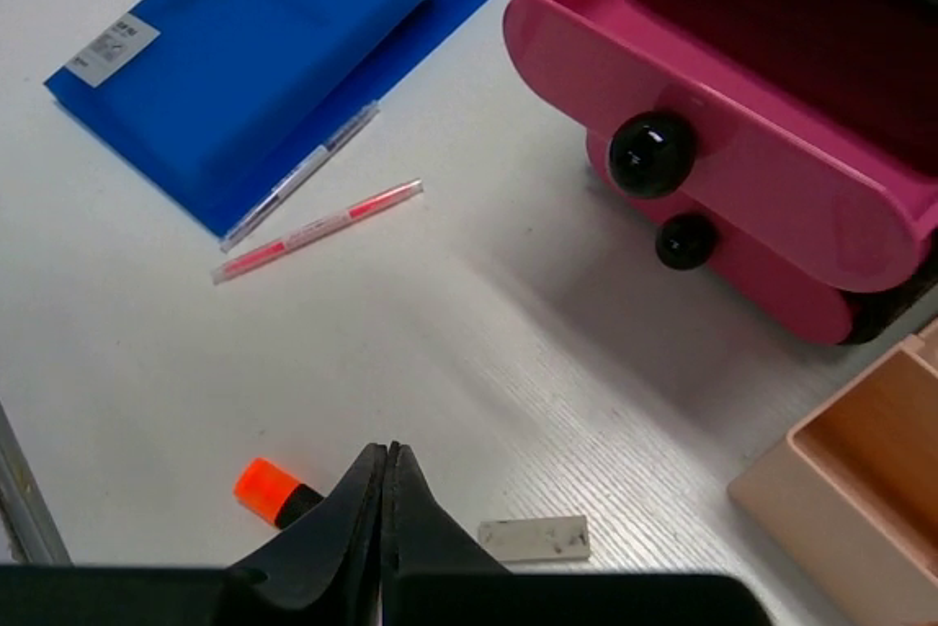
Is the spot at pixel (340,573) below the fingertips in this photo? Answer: Yes.
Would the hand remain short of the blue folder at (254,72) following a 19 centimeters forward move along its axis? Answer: yes
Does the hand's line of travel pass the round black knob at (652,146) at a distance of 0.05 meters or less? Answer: no
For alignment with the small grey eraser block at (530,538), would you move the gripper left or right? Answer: The lateral correction needed for the small grey eraser block at (530,538) is to the right.
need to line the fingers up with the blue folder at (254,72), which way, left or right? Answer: To reach the blue folder at (254,72), the hand has to go left.
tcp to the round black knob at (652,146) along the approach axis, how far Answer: Measured along the approach axis, the fingertips are short of the round black knob at (652,146) by 124 millimeters.
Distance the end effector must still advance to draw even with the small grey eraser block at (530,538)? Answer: The gripper's remaining advance to be level with the small grey eraser block at (530,538) is 64 millimeters.
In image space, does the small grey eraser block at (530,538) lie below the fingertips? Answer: Yes.
